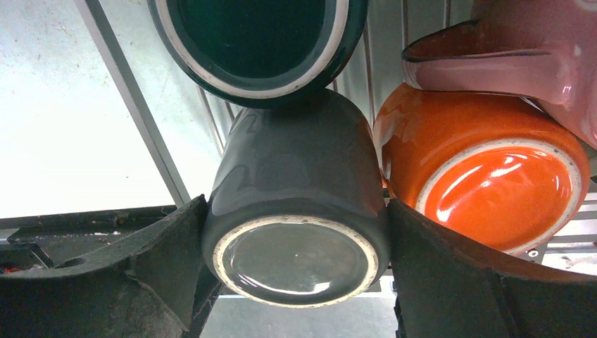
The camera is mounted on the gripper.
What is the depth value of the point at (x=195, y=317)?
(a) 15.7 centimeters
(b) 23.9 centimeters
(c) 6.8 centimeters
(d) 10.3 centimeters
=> a
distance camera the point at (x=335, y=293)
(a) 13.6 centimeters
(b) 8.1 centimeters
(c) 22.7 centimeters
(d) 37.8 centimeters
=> a
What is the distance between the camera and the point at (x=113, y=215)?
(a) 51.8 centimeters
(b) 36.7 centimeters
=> b
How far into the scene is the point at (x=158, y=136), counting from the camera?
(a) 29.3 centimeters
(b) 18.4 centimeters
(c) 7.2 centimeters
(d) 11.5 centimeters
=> a
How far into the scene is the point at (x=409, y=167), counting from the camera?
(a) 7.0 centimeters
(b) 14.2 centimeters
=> b
